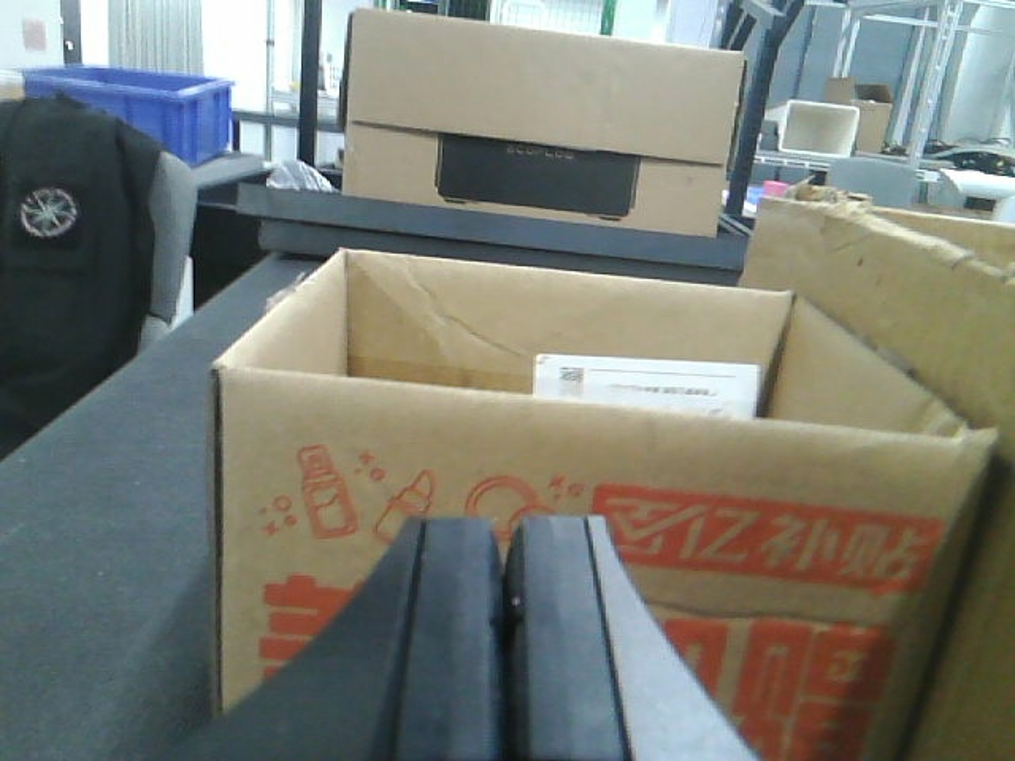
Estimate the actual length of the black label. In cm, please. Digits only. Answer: 23.7
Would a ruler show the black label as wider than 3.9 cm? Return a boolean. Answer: True
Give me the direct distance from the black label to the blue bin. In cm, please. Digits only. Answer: 75.1
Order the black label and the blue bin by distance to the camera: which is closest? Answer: black label
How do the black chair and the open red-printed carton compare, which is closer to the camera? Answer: open red-printed carton
